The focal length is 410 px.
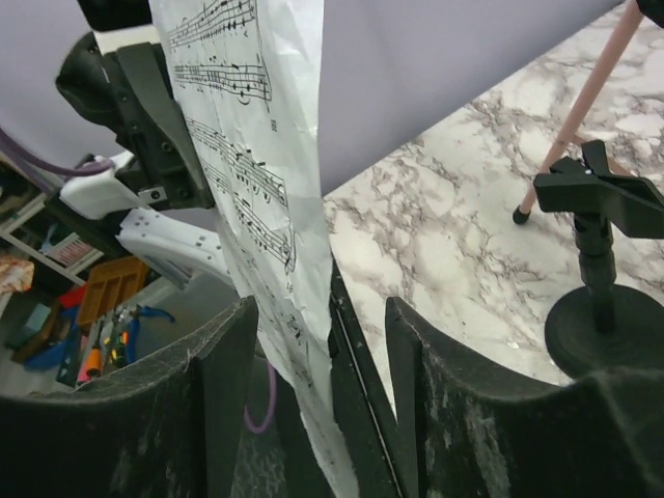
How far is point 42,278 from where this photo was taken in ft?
7.89

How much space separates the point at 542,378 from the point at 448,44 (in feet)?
1.91

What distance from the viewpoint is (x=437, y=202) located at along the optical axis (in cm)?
63.1

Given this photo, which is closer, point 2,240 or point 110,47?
point 110,47

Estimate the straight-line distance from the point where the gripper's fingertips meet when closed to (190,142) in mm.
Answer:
128

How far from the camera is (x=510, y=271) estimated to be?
497 millimetres

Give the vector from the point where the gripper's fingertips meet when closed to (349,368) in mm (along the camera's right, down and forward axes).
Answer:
(24, 133, 383)

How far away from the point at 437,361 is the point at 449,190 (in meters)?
0.58

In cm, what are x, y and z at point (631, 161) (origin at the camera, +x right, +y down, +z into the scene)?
(37.0, -11.3, 50.2)

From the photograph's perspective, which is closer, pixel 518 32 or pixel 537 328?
pixel 537 328

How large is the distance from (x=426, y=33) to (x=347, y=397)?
1.986 feet

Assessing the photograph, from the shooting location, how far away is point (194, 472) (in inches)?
3.28

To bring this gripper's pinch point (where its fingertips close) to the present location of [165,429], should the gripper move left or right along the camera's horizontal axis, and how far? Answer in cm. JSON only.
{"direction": "left", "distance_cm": 2.4}

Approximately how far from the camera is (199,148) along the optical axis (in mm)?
209

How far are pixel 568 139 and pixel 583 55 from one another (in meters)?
0.40

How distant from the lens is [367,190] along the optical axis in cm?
74.0

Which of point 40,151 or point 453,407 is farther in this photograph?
point 40,151

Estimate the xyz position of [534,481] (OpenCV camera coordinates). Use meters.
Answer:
(0.022, 0.025, 0.044)

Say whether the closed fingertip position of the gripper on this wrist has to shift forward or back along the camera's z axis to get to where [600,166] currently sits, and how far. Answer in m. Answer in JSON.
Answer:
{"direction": "forward", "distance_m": 0.098}

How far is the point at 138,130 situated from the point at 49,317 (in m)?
2.81

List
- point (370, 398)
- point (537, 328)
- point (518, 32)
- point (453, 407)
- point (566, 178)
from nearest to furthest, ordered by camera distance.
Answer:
point (453, 407)
point (566, 178)
point (537, 328)
point (370, 398)
point (518, 32)

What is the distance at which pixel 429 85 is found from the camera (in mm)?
752

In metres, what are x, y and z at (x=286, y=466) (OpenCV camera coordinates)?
(-0.058, 0.259, 0.488)

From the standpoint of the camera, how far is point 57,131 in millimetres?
647

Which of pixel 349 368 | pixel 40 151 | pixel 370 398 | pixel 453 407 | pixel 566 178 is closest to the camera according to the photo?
pixel 453 407

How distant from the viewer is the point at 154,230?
568mm

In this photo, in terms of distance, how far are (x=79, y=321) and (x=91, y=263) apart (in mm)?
433
